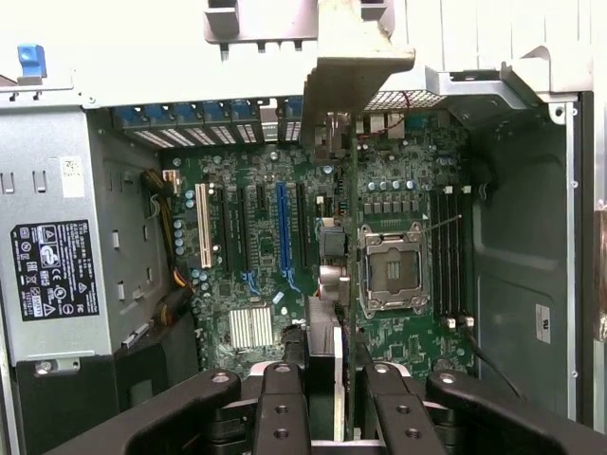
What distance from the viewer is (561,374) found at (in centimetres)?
27.9

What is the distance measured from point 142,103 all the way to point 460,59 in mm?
348

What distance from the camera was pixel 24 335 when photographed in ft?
0.804

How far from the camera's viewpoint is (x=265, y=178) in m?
0.392

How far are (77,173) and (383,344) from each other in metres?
0.333

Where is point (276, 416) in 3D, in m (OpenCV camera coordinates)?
(-0.006, 0.041, 0.083)

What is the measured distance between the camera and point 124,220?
0.290m

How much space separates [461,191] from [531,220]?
95 mm

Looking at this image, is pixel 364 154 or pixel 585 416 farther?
pixel 364 154

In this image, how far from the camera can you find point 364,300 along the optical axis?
15.91 inches

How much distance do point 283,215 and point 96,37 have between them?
0.273 metres

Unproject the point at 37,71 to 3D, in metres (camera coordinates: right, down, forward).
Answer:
(-0.172, -0.104, 0.239)

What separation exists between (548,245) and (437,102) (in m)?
0.156

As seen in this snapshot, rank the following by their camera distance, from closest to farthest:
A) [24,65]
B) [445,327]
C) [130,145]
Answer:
[24,65] < [130,145] < [445,327]

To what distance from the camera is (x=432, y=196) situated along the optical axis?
0.402 m

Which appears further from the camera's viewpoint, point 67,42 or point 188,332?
point 67,42

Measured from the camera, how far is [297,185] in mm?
388

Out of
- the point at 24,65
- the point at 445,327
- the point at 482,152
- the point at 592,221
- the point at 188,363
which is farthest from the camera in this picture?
the point at 445,327

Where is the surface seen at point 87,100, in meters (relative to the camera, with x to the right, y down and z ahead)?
(-0.136, -0.083, 0.233)

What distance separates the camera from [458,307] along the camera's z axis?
0.411 m

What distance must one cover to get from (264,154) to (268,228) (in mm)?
78

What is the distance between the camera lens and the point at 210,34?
0.392m

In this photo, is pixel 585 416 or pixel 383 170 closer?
pixel 585 416
